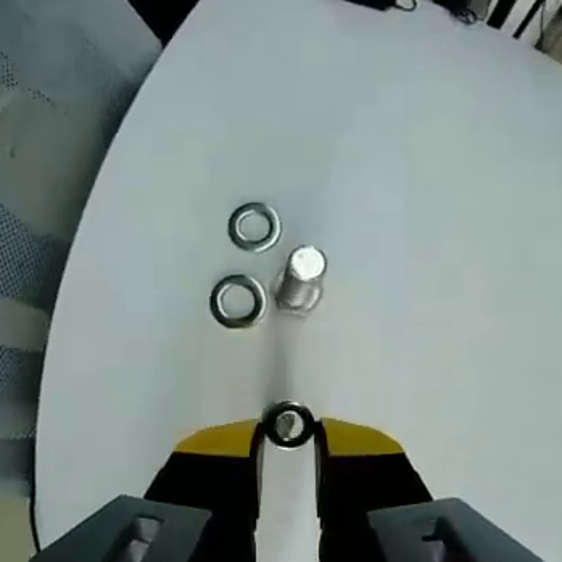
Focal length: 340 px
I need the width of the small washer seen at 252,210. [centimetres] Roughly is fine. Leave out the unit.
4
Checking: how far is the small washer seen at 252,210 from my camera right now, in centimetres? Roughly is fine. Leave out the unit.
24
